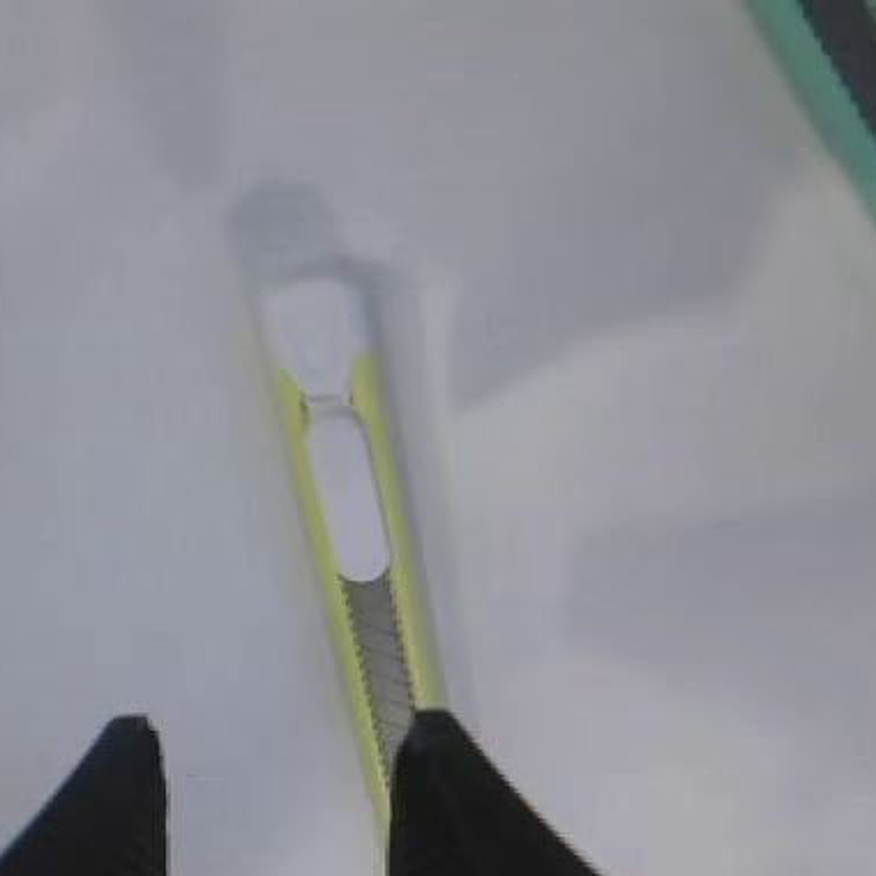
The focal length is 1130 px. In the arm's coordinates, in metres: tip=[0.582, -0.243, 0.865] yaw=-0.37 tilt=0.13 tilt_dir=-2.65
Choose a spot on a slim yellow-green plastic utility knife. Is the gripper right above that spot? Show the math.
Slim yellow-green plastic utility knife: pixel (353, 554)
Going straight down, the gripper lands at: (298, 493)
Error right in the picture ≈ 0.008 m
Error up in the picture ≈ -0.010 m
Picture right, in the arm's axes = (cos(yaw), sin(yaw)) = (cos(-0.37), sin(-0.37)) = (0.932, -0.362)
Picture up, in the arm's axes = (-sin(yaw), cos(yaw)) = (0.362, 0.932)
Move = error right * picture right + error up * picture up = 0.008 * (0.932, -0.362) + (-0.010) * (0.362, 0.932) = (0.004, -0.012) m
New position = tip + move = (0.582, -0.243) + (0.004, -0.012) = (0.586, -0.255) m
Distance to move = sqrt(0.004^2 + (-0.012)^2) = 0.013 m
Lined up (within 0.02 m)? 0.013 < 0.02, so yes
